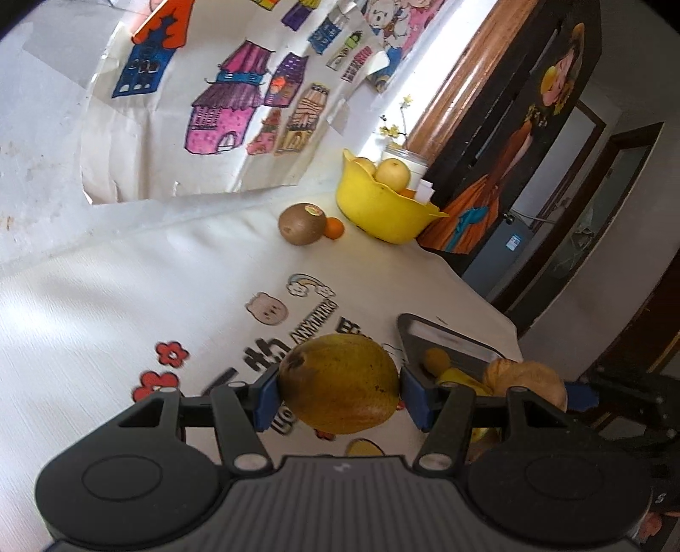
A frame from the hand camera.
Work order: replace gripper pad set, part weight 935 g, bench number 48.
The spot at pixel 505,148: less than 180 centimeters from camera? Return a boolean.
true
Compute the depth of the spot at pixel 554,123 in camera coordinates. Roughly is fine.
106 centimeters
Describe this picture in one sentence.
A black gripper holds a mango-like fruit over a white covered table, with a yellow bowl, other fruit and colorful drawings of buildings behind it.
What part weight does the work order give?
935 g
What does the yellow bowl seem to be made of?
Plastic
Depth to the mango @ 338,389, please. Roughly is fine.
13 centimeters
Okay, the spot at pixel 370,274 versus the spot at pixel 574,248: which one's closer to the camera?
the spot at pixel 370,274
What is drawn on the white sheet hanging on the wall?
It has colorful drawings of houses and towers, some of them pink and purple.
